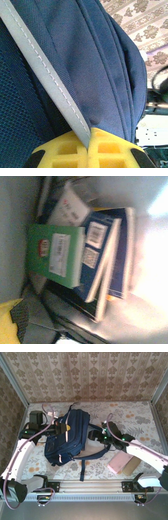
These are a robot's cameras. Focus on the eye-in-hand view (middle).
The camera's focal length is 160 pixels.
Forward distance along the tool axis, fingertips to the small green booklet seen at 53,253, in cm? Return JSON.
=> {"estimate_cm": 17.4}
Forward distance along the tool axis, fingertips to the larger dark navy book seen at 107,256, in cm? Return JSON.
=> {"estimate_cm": 12.7}
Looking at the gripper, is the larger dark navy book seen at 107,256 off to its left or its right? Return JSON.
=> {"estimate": "right"}
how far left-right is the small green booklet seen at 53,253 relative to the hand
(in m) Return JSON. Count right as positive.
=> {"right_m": -0.076}
